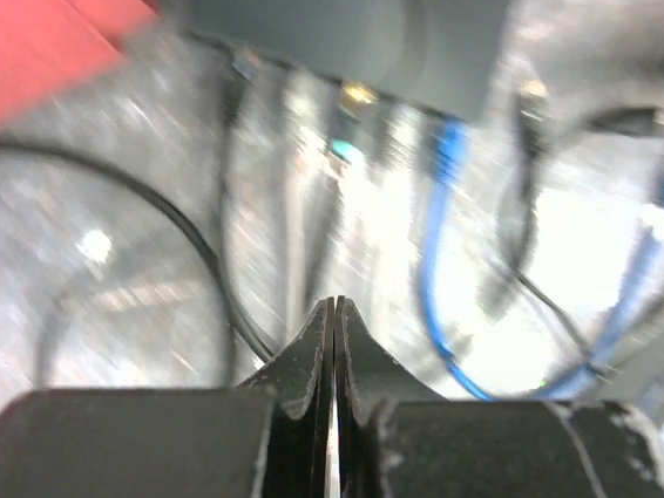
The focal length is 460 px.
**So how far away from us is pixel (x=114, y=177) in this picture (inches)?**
roughly 8.4 inches

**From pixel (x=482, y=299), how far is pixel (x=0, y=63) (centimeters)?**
roughly 28.6 centimeters

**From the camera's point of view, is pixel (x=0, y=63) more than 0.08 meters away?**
yes

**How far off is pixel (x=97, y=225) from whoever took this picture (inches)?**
roughly 8.5 inches

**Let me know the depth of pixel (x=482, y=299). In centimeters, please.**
roughly 31.2 centimeters

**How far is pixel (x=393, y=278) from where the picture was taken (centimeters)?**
roughly 28.2 centimeters

